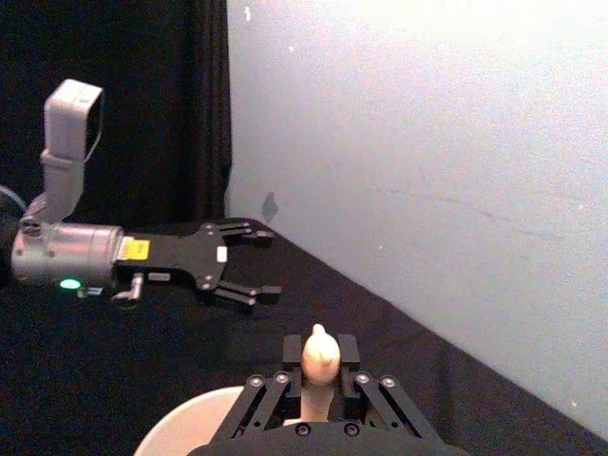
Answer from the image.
Roughly how far is the spot at pixel (259, 148) from the spot at pixel (309, 261) in the actual scene? [inches] Number only.
12.0
Determine the distance from the spot at pixel (561, 28) to the spot at pixel (162, 154). [inches] Number only.
32.3
I'm wondering how far the spot at pixel (572, 129) is from the spot at pixel (458, 364). [inches] Number only.
10.9
Between the spot at pixel (572, 129) and the spot at pixel (309, 261), which is at greater depth?
spot at pixel (309, 261)
Which is the closer of the two, the spot at pixel (162, 154) or the spot at pixel (458, 364)?
spot at pixel (458, 364)
Depth of the spot at pixel (589, 15) from the viewer? [inches] Number only.
13.0
